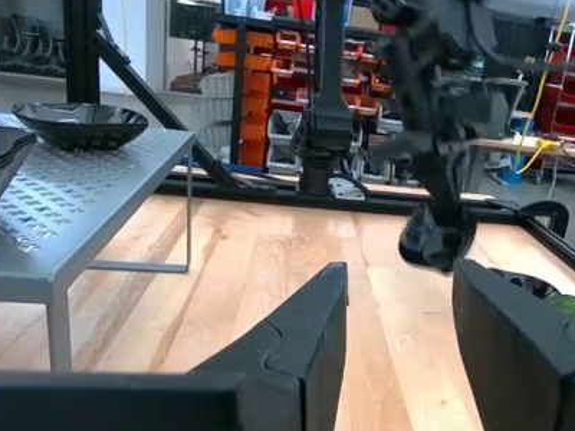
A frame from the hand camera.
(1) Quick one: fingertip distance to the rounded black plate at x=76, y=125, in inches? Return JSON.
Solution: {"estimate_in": 13.5}
